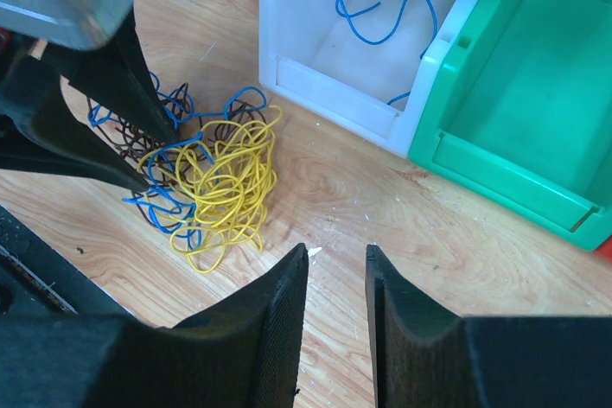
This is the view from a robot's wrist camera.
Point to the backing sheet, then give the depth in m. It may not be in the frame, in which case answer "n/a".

n/a

